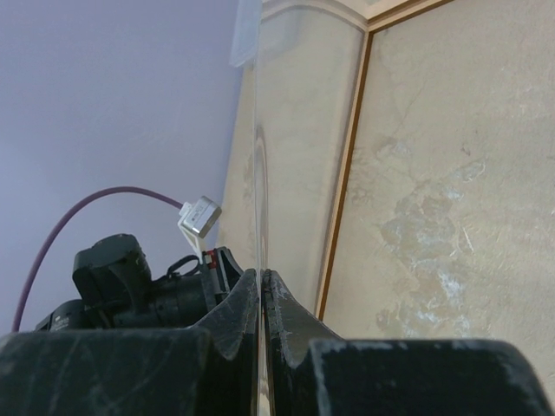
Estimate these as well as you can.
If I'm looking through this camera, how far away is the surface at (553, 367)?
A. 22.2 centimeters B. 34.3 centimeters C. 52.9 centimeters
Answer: A
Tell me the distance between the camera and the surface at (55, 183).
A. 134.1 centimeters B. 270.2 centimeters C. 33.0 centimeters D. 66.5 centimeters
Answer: D
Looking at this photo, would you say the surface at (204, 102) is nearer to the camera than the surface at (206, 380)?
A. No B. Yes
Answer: A
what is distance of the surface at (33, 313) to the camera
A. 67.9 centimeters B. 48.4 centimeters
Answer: A
